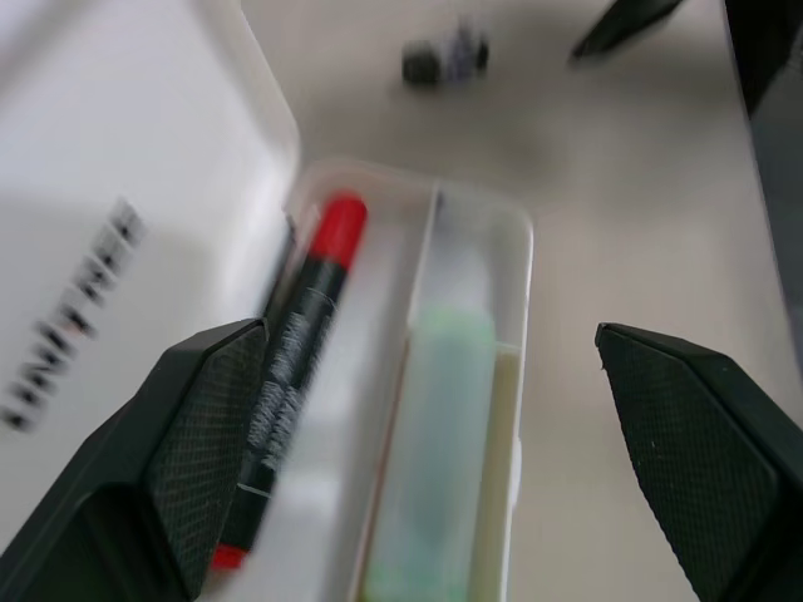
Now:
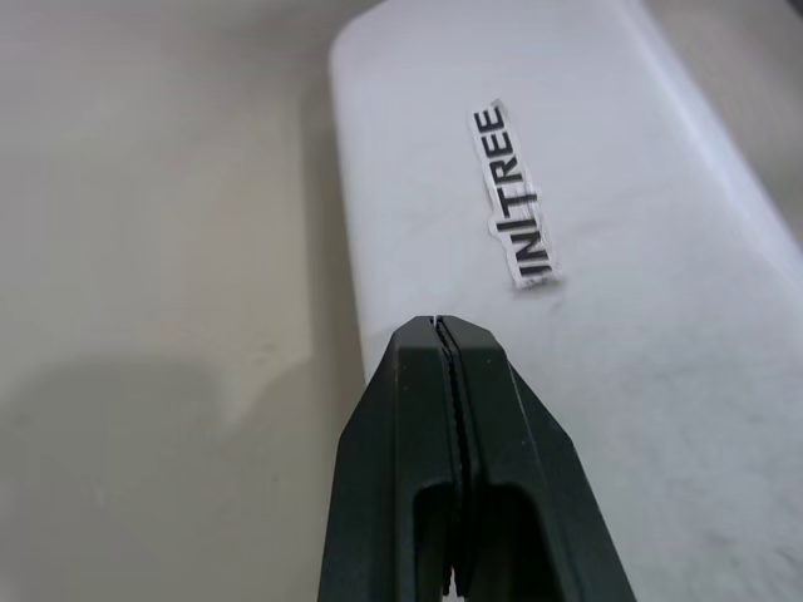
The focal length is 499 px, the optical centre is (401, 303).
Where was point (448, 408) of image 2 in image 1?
on the gripper
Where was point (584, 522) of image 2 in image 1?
on the gripper
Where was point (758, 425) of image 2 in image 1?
out of view
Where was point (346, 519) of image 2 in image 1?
on the gripper
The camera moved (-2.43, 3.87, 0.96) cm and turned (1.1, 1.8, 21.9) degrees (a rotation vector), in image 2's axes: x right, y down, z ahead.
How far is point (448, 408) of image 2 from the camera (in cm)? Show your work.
In image 1: it moves with the camera, so can't triangulate
Depth ≈ 6.6 cm
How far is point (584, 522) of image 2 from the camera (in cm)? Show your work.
In image 1: it moves with the camera, so can't triangulate
Depth ≈ 5.6 cm
